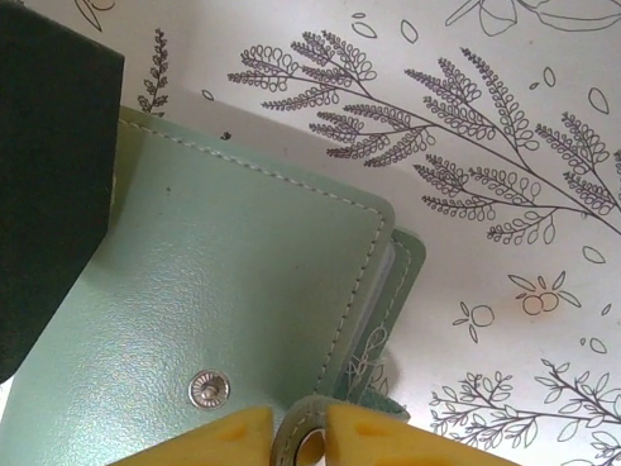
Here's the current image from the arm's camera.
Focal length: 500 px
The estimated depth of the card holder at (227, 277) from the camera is 10.7 centimetres.
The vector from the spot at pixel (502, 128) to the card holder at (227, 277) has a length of 7.3 centimetres.
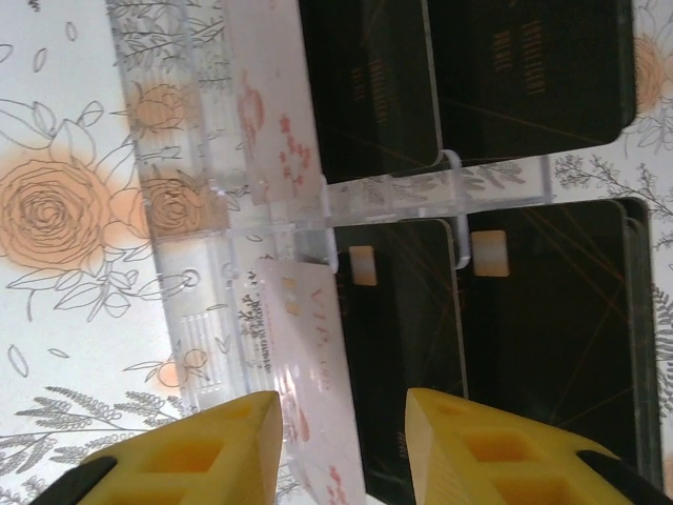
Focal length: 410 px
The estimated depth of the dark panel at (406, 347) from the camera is 10.5 centimetres.
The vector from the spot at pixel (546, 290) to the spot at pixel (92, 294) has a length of 15.8 centimetres.
